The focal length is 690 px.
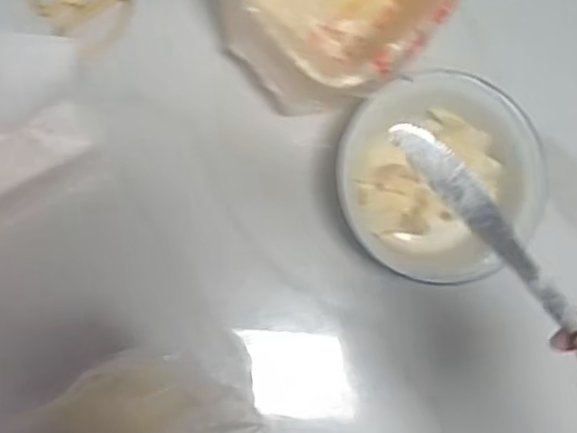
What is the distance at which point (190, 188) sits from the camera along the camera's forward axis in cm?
62.1

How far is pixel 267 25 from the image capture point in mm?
553

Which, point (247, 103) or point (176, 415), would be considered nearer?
point (176, 415)

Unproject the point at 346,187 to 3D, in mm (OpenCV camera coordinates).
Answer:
(47, -22, 582)

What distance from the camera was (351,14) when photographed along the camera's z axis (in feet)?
2.148

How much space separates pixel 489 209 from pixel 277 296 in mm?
314

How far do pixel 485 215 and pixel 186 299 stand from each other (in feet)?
1.105

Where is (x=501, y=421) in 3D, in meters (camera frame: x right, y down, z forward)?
(0.196, 0.191, 0.628)

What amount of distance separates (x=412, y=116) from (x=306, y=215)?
0.413 feet

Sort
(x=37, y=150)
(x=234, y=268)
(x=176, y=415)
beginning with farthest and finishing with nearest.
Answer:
(x=234, y=268)
(x=37, y=150)
(x=176, y=415)

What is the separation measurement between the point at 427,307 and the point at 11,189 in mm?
375

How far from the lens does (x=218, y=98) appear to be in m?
0.636

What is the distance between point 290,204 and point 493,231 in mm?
308

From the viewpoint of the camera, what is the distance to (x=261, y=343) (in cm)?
61.2

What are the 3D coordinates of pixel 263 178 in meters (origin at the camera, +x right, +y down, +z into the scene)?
(-0.024, -0.032, 0.631)

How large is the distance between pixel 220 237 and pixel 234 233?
0.014m

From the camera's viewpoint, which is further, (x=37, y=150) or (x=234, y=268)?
(x=234, y=268)

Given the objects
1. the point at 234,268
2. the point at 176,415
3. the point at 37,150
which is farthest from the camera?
the point at 234,268

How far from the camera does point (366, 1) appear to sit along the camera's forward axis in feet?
2.144

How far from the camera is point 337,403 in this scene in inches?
24.59

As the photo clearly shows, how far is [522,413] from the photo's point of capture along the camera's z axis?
0.624 meters

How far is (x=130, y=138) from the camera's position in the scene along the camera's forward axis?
0.617m

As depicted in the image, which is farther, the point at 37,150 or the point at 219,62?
the point at 219,62
